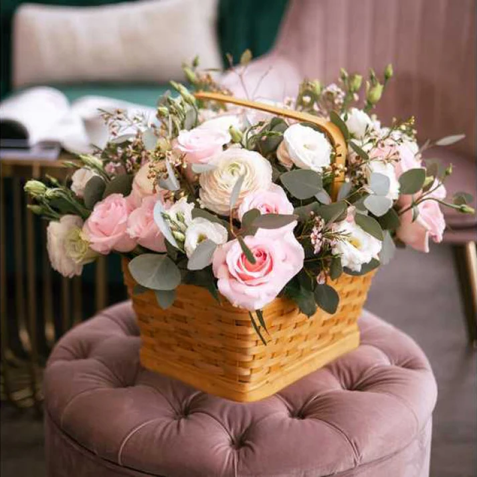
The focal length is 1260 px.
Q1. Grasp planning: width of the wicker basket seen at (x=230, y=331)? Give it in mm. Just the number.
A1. 284

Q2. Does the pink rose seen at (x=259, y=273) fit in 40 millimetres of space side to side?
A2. no

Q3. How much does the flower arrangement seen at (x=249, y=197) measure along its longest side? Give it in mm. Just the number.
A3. 424

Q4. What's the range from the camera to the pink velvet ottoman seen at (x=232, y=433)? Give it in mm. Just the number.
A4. 1252

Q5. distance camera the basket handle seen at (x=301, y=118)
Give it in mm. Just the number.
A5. 1263

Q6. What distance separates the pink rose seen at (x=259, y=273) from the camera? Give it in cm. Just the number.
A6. 116

